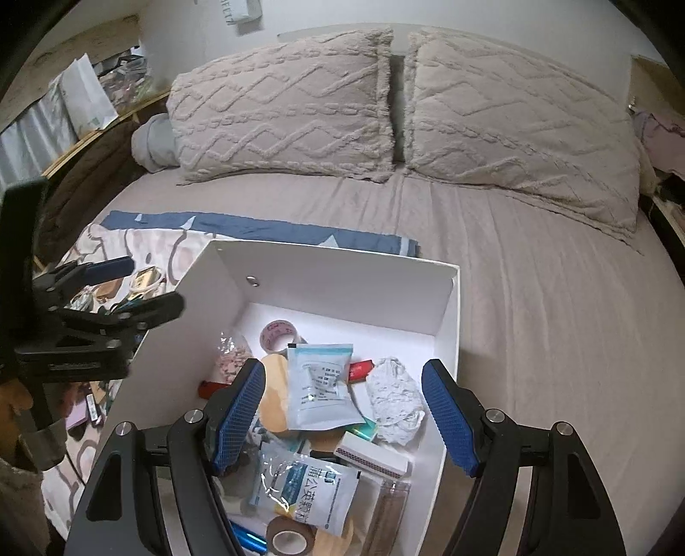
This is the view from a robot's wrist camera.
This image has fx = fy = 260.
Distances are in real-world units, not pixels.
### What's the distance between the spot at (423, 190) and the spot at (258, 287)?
They're about 38.9 cm apart.

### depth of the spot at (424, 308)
Estimated at 25.4 cm.

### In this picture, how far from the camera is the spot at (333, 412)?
That's 21.7 cm.

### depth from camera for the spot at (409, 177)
Somewhere near 54.2 cm.

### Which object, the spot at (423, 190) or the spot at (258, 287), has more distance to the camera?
The spot at (423, 190) is further.

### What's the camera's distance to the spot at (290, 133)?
Somewhere near 52.9 cm.

